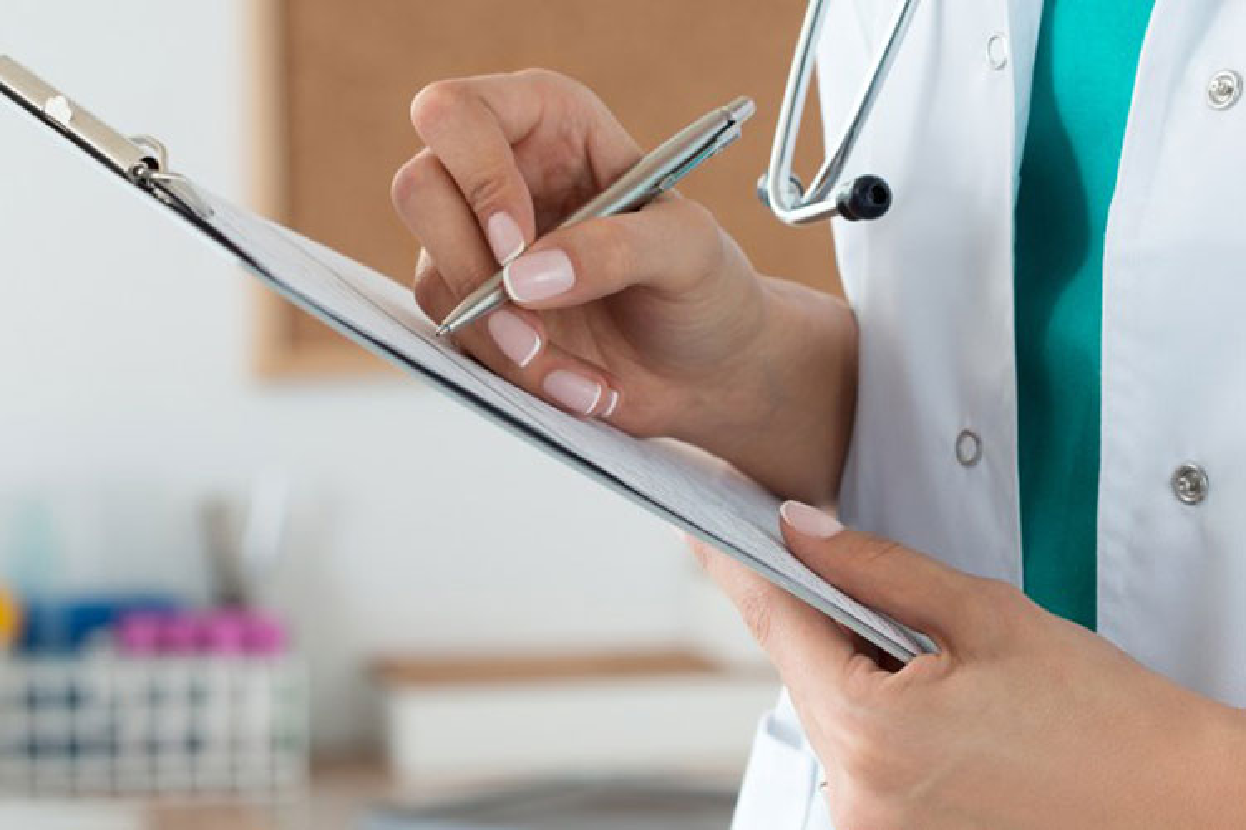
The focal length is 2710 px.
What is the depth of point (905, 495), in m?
1.03
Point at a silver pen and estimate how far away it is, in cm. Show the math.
Position in the image: (626, 191)
Opposite edges: (437, 331), (752, 102)
Size in pixels = √((752 - 437)² + (331 - 102)²) = 389 px
Real size ≈ 13.3 cm
Depth = focal length · real size / size in pixels = 2710 · 13.3 / 389 = 92.7 cm
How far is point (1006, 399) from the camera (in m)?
0.97
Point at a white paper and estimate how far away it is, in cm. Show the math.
Position in the image: (540, 422)
Opposite edges: (196, 188), (928, 646)
Size in pixels = √((928 - 196)² + (646 - 188)²) = 863 px
Real size ≈ 26.2 cm
Depth = focal length · real size / size in pixels = 2710 · 26.2 / 863 = 82.3 cm
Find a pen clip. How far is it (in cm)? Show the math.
Position in the image: (702, 155)
Opposite edges: (657, 191), (739, 125)
Size in pixels = √((739 - 657)² + (191 - 125)²) = 105 px
Real size ≈ 3.6 cm
Depth = focal length · real size / size in pixels = 2710 · 3.6 / 105 = 92.9 cm
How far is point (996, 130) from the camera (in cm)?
98.2
